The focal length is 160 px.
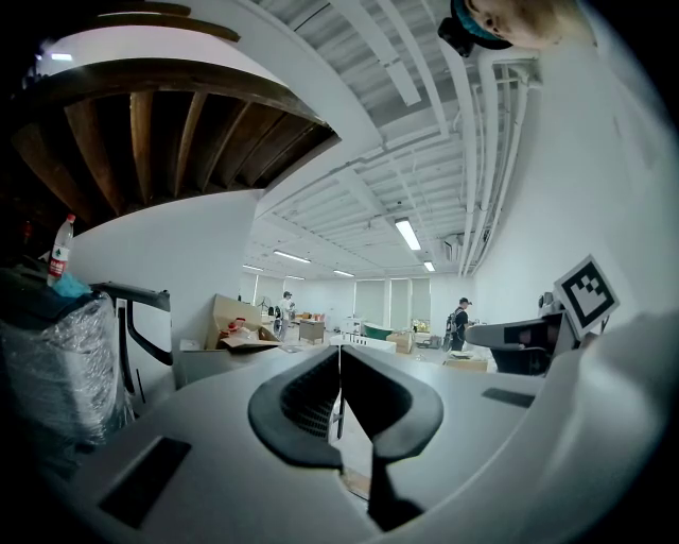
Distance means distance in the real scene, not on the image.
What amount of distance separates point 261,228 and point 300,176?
6.687 feet

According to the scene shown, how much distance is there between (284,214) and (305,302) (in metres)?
3.77

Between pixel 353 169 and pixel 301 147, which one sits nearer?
pixel 301 147

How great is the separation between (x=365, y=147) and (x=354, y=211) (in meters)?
1.39

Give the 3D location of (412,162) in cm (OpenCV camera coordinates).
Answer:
(77.5, -110.0, 137.4)

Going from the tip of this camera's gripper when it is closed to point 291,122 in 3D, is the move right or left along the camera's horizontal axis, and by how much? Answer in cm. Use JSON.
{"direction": "left", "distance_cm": 33.1}

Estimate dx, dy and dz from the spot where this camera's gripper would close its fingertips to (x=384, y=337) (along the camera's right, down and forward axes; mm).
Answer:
(1658, 2291, 5075)

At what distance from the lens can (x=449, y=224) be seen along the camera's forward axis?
7.955 ft

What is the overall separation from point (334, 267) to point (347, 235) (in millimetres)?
2125

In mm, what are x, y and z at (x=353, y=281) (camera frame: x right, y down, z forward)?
(662, 435, 6046)

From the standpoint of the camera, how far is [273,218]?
262.9cm

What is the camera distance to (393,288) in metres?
5.62

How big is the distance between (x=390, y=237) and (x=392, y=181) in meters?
1.61

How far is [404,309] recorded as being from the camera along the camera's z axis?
17.353ft

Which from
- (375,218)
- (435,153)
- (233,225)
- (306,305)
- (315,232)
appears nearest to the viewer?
(435,153)

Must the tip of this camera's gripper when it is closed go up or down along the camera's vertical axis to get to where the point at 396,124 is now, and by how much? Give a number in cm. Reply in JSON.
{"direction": "up", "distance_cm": 107.7}

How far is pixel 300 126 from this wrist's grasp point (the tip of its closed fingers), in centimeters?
140.0

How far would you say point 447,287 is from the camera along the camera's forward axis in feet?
14.82

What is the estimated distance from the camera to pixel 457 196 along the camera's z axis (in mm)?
1723

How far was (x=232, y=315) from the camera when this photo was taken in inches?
56.89

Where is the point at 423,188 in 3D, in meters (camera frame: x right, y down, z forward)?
(1.089, -1.009, 1.734)

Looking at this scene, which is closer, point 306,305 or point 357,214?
point 357,214

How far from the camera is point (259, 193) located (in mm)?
1836

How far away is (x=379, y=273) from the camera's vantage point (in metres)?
5.62

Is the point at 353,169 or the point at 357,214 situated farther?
the point at 357,214

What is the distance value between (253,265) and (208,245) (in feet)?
11.03

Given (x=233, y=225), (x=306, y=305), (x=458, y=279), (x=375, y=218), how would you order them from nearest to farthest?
(x=233, y=225) < (x=375, y=218) < (x=458, y=279) < (x=306, y=305)
